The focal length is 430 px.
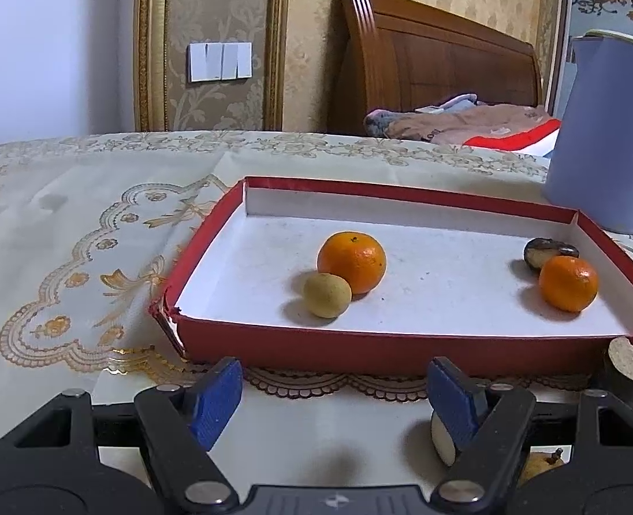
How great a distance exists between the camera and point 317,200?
362 millimetres

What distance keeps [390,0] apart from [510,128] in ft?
2.005

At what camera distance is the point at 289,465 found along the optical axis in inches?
6.47

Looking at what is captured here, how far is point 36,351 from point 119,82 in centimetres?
81.3

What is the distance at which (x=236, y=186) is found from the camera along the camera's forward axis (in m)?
0.339

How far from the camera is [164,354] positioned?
8.49 inches

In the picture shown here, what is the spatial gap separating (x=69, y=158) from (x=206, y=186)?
262mm

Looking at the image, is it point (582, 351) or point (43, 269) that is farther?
point (43, 269)

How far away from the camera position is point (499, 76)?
1849 millimetres

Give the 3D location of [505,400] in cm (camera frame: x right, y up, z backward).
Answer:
(4.4, -3.4, -9.1)

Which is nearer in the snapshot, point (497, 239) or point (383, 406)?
point (383, 406)

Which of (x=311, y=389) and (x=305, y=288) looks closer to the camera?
(x=311, y=389)

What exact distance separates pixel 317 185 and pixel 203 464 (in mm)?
307

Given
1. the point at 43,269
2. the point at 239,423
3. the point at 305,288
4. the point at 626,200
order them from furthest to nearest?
the point at 626,200, the point at 43,269, the point at 305,288, the point at 239,423

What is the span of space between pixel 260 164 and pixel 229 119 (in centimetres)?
58.1

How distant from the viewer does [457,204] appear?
36.1cm

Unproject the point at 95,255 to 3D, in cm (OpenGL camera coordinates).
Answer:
(-16.9, 0.2, -30.0)

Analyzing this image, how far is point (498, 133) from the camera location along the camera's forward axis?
1286 millimetres

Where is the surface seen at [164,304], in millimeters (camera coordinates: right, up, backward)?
(-75, -23, -204)

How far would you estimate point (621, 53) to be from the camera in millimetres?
350

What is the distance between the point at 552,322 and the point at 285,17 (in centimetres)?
100.1

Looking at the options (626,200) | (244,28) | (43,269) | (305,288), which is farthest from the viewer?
(244,28)

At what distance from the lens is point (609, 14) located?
2.487m
